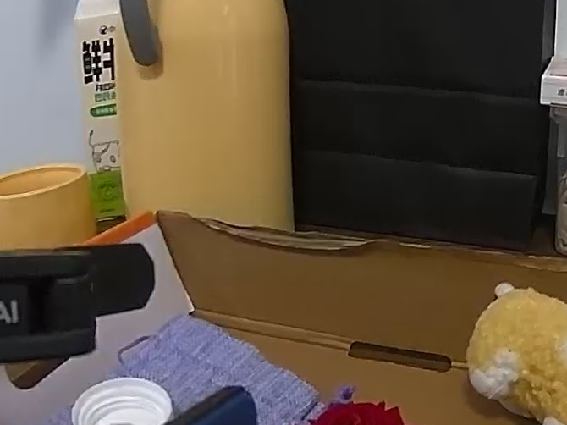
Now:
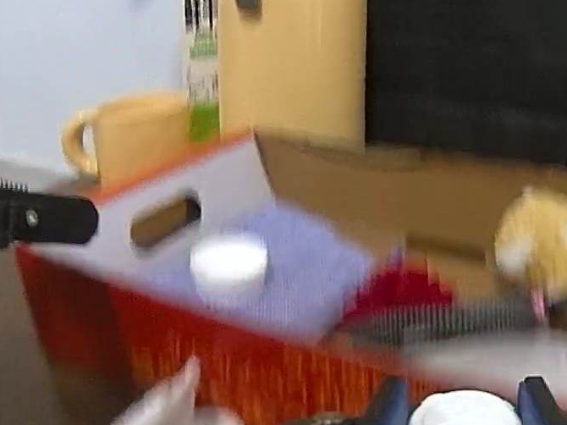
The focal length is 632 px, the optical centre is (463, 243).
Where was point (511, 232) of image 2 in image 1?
[490, 347]
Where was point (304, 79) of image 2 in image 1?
[217, 142]
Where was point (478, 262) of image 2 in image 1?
[444, 370]
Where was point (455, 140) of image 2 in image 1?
[399, 202]
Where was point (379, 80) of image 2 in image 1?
[307, 134]
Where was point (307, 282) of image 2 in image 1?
out of view
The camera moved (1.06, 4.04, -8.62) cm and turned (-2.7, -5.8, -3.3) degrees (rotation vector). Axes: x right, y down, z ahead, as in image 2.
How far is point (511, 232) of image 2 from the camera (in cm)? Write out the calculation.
In image 1: (490, 347)
Lens distortion: small
Corrected for the turn = (490, 347) rotated by (2.7, 5.8, 3.3) degrees = (549, 321)
Shift in y = 321 − 232 = 89 px
Pixels from centre = 321 − 243 = 78 px
Depth = (focal length × move down − pixels from centre × move ahead) / shift = (632 × 4.04 − 78 × (-8.62)) / 89 = (2553.28 − (-672.36)) / 89 = 3225.64 / 89 = 36.2 cm
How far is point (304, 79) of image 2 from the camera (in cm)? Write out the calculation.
In image 1: (217, 142)
Lens distortion: too large to triangulate
Depth by eye ≈ 51.3 cm
